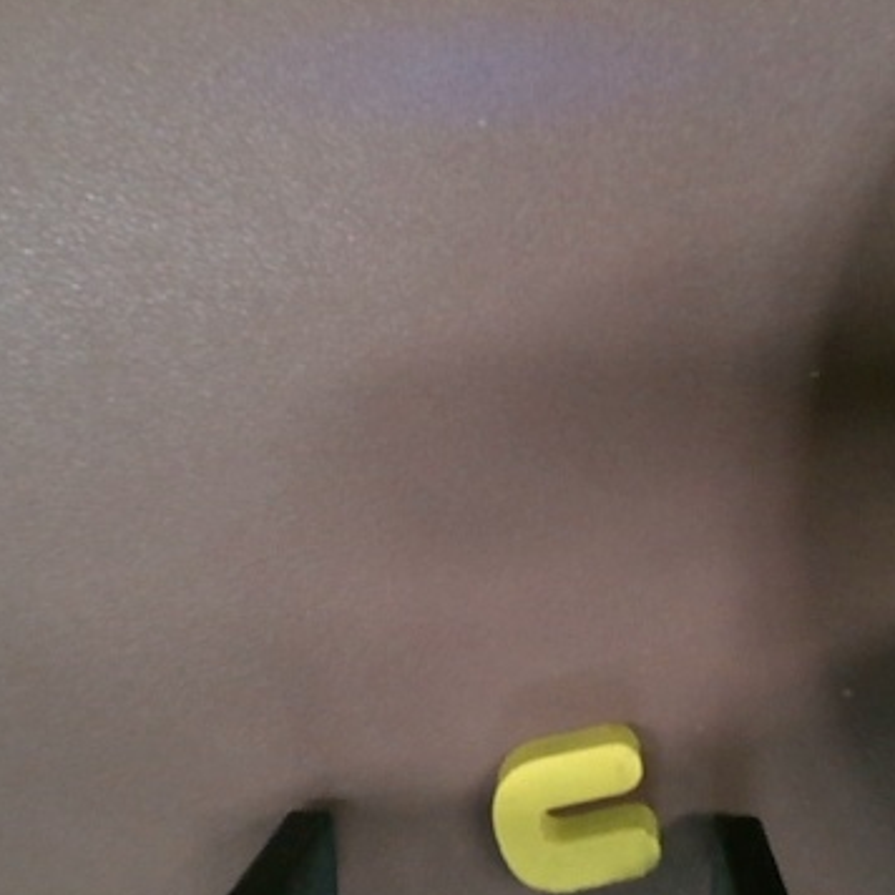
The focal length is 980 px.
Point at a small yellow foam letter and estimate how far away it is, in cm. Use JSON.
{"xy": [579, 851], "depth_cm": 15.0}
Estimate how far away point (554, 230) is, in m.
0.138
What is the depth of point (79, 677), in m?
0.150
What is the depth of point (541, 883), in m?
0.150
